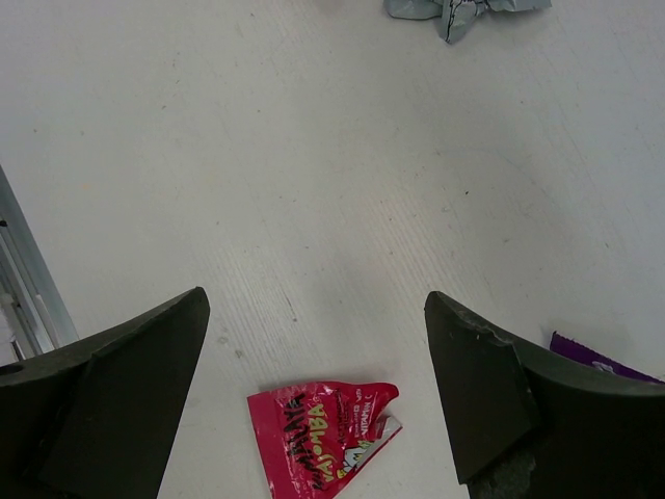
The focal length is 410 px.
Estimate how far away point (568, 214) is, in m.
0.279
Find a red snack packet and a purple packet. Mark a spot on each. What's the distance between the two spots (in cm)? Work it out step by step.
Red snack packet: pixel (319, 431), depth: about 27.6 cm
Purple packet: pixel (562, 345), depth: about 26.2 cm
Difference in the image plane: about 17.0 cm
Depth difference = 27.6 - 26.2 = 1.4 cm
Total distance = sqrt(difference in the image plane^2 + depth difference^2) = sqrt(17.0^2 + 1.4^2) = 17.1 cm
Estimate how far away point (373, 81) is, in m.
0.289
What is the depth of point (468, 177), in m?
0.284
